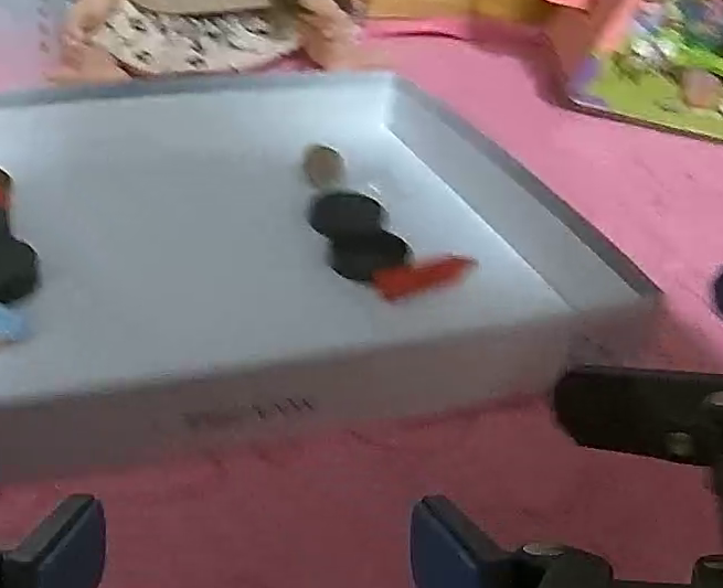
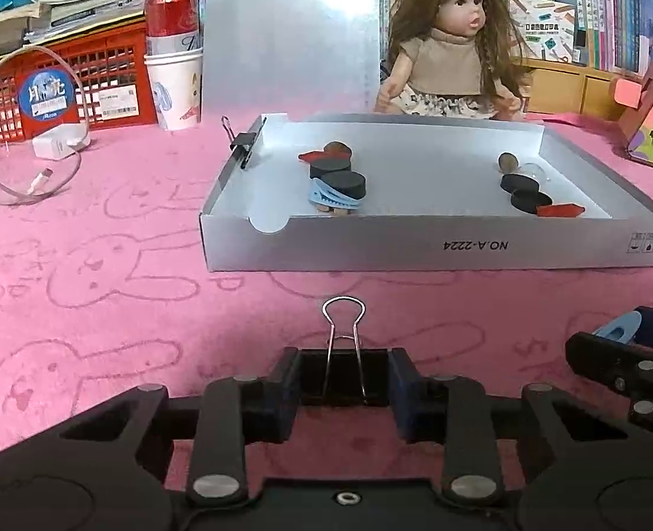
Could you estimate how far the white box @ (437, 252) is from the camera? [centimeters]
Depth: 23.4 cm.
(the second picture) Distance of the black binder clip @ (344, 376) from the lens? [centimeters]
About 14.8 cm.
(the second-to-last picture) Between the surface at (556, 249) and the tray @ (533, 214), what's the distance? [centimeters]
~2.3 cm
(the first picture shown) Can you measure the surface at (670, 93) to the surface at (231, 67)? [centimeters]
About 29.7 cm apart.
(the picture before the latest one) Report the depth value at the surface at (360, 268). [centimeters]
Somewhere near 32.6 cm.
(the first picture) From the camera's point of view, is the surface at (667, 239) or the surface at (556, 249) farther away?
The surface at (667, 239), by depth.
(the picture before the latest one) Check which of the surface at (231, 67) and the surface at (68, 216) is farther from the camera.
Farther: the surface at (231, 67)
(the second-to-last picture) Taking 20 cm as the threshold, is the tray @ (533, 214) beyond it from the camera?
Yep.
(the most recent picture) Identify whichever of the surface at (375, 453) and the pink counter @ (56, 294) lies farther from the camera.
The pink counter @ (56, 294) is further.
